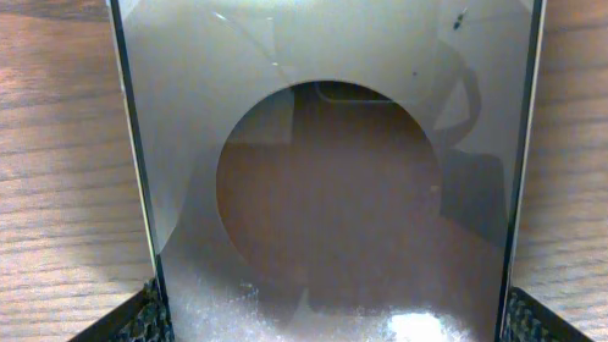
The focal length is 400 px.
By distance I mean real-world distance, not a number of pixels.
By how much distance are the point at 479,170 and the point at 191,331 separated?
76 millimetres

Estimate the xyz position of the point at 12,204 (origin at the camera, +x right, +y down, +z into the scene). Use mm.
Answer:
(-69, 8, 100)

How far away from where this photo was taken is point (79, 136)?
0.305 feet

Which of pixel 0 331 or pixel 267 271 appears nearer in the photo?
pixel 267 271

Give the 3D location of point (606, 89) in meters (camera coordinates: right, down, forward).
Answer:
(0.062, -0.017, 0.076)

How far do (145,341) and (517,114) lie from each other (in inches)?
3.69

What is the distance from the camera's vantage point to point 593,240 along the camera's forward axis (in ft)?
0.277

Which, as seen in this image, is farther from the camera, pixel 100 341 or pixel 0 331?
pixel 0 331

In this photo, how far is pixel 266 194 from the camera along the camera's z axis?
8.5 cm

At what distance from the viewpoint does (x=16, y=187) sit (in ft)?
0.323

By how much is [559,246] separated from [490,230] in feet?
0.059

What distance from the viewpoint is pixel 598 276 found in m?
0.087

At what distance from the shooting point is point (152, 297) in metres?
0.095

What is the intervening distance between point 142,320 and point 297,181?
0.046 metres

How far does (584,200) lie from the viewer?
0.082m

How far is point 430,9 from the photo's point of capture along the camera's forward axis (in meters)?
0.071

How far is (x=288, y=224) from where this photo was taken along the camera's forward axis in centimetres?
8.6

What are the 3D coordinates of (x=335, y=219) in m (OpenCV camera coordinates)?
(0.007, 0.010, 0.085)

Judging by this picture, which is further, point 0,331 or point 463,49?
point 0,331

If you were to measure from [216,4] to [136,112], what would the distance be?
2.8cm
